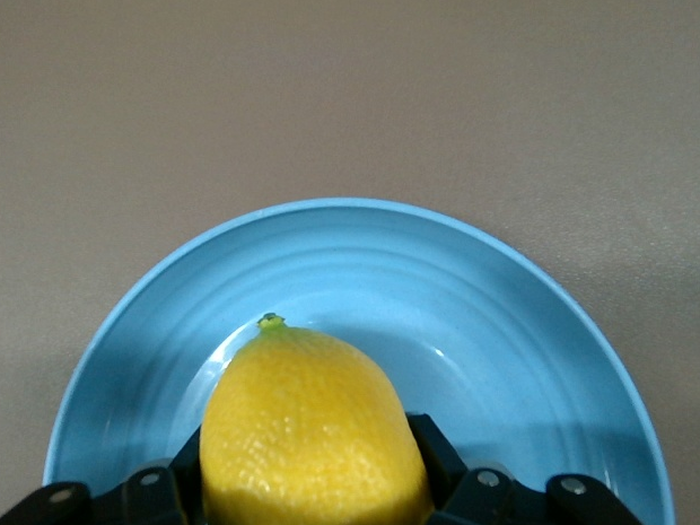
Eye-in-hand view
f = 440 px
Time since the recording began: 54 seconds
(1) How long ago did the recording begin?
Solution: 54 seconds
(2) The yellow lemon at (308, 428) is how far from the camera?
Solution: 10.4 cm
(3) Camera-to-pixel (607, 274) range?
Solution: 15.1 cm
(4) What depth does the camera see the blue plate at (439, 286) at?
Solution: 15.1 cm
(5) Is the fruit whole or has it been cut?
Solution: It looks whole
(6) what is distance of pixel (689, 297) to the camera
Solution: 14.7 cm
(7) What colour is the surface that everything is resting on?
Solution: Greyish brown
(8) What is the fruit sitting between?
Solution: The black gripper fingers
